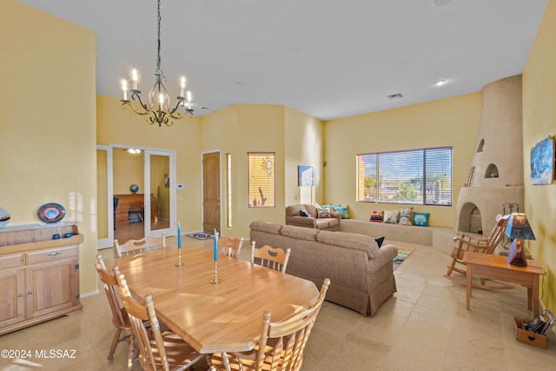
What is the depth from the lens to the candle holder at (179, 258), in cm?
228.5
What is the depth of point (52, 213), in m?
2.975
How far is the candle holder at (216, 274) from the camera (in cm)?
192.6
